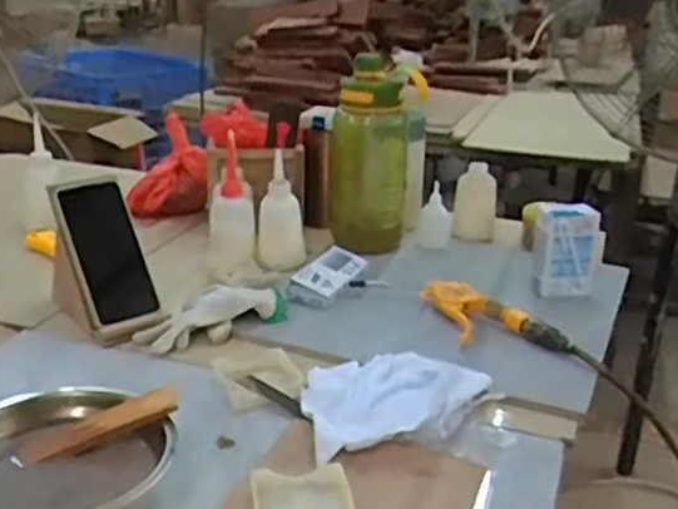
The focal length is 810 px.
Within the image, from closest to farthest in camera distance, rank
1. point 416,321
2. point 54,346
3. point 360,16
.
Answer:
1. point 54,346
2. point 416,321
3. point 360,16

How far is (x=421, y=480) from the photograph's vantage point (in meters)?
0.683

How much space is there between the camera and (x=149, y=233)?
1.220m

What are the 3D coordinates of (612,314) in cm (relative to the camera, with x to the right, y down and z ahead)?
(35.6, 7.8, 106.5)

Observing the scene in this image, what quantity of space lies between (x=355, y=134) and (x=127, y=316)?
40.6 cm

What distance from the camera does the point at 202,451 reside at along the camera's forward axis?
0.717 meters

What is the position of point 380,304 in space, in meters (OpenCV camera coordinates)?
(0.052, 0.062, 1.015)

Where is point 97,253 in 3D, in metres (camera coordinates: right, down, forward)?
(-0.282, -0.001, 0.945)

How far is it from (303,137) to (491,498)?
0.730 metres

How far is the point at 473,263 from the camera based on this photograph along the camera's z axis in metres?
1.180

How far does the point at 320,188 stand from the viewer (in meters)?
1.249

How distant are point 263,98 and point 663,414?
4.721 ft

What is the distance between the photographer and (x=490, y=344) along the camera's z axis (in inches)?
36.43

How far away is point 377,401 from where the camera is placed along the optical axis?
0.762 meters

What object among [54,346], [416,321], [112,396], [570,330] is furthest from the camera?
[570,330]

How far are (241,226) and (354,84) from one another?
246 millimetres

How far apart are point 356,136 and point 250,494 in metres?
0.607

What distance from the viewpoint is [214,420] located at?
2.481 ft

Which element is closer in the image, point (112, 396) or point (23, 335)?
point (112, 396)

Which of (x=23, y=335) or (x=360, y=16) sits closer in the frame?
(x=23, y=335)

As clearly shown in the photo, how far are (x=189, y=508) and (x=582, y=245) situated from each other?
24.28 inches

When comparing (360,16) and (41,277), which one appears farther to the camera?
(360,16)

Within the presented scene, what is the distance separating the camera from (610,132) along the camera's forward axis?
1590 mm
